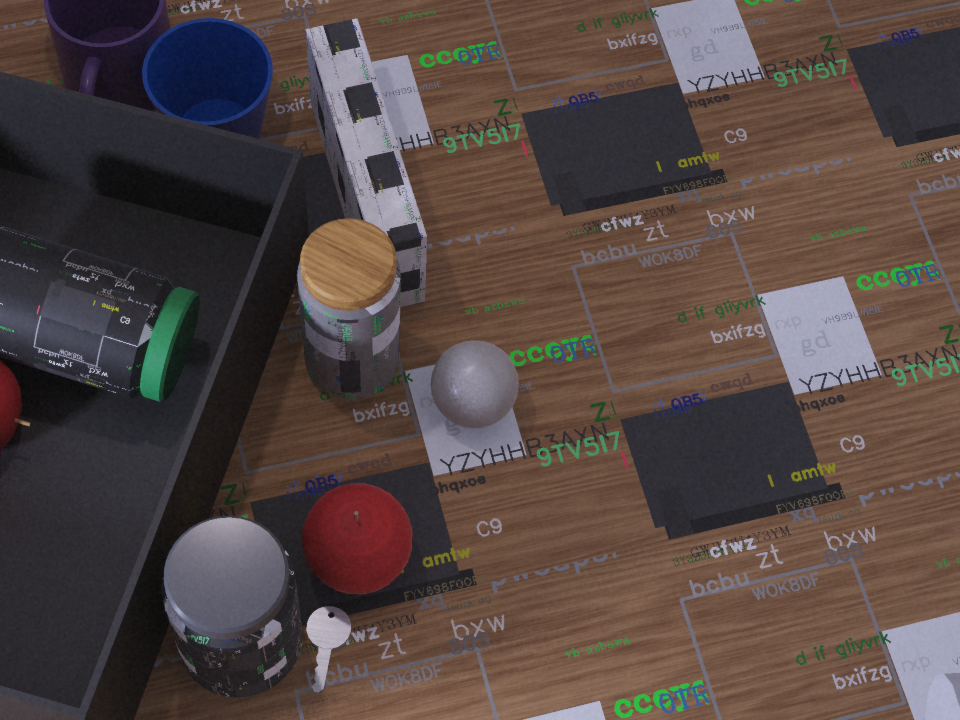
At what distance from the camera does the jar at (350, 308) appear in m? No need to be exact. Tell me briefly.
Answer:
Approximately 1.2 m.
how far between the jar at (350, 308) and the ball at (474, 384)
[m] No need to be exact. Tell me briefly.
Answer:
Looks like 0.1 m.
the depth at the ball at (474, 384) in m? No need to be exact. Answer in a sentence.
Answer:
It's about 1.2 m away.
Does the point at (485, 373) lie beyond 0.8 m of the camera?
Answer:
Yes.
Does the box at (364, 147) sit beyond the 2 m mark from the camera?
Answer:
No.
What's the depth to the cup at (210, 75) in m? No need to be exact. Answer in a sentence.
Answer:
It's about 1.3 m away.
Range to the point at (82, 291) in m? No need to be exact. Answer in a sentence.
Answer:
The depth is 1.2 m.
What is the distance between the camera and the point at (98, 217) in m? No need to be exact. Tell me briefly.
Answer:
1.3 m, roughly.
